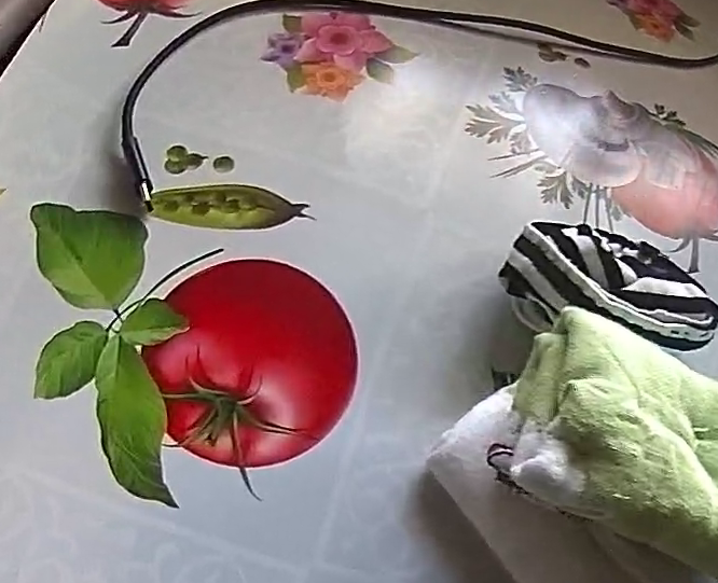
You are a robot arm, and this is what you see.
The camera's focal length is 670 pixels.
1. Straight-line distance, the black-and-white striped rolled sock at (609,287) to the spot at (100,13)? Answer in a sentence.
In the real scene, the black-and-white striped rolled sock at (609,287) and the spot at (100,13) are separated by 0.221 m, point to point.
2. At which pixel can you see the fruit-patterned oilcloth bench, and how far away, in m?
(264,513), 0.189 m
3. camera to the spot at (177,269) distance pls
Answer in a sentence.
The estimated depth of the spot at (177,269) from the camera is 0.218 m.
4. Let me know the depth of the spot at (195,433). Answer in a sentence.
The spot at (195,433) is at a depth of 0.196 m.
